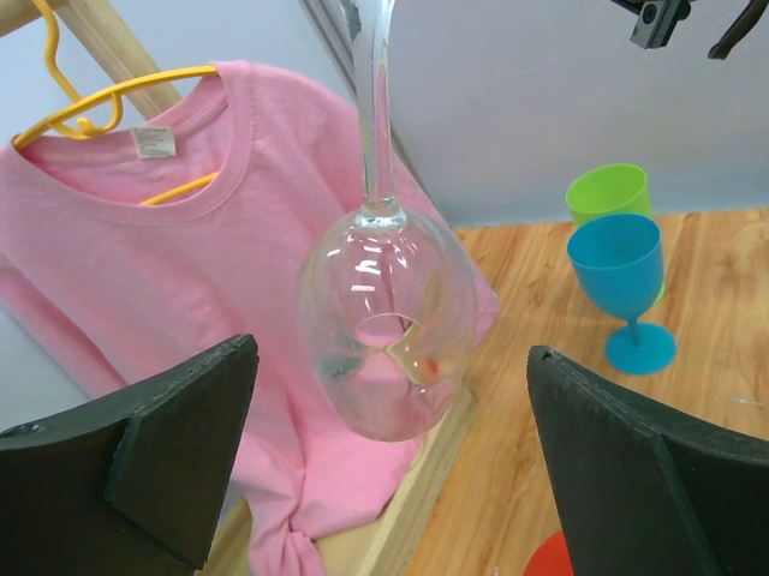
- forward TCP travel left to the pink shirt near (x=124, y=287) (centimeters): 20.2
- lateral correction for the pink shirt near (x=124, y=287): left
